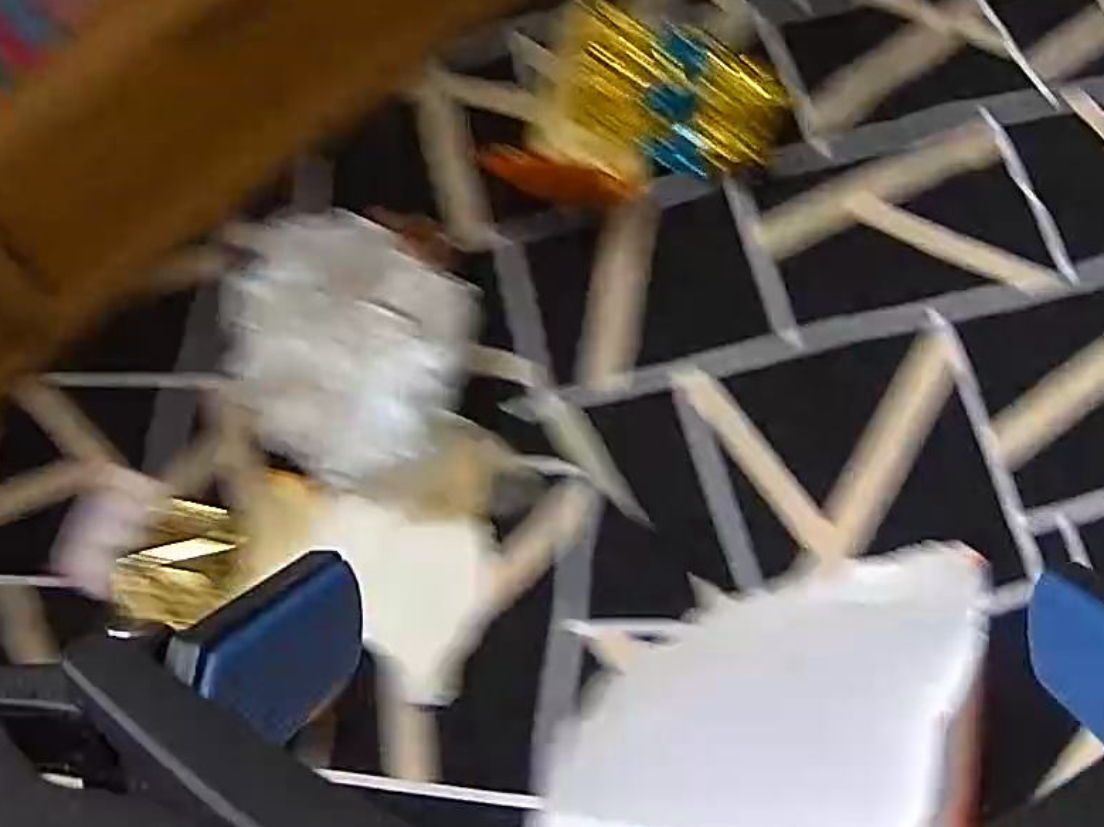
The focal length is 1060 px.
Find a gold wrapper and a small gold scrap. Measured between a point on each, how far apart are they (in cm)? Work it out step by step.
Gold wrapper: pixel (675, 101), depth ≈ 32.9 cm
Small gold scrap: pixel (172, 561), depth ≈ 26.3 cm
Gap in the image plane ≈ 19.5 cm
Depth gap = 32.9 - 26.3 = 6.6 cm
Total distance = sqrt(gap in the image plane^2 + depth gap^2) = sqrt(19.5^2 + 6.6^2) = 20.6 cm
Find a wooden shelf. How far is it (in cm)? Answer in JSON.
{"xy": [51, 200], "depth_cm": 31.0}
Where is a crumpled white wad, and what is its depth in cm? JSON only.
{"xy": [349, 356], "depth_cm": 28.6}
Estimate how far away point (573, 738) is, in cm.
24.4
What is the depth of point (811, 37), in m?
0.37
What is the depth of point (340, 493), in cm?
27.8
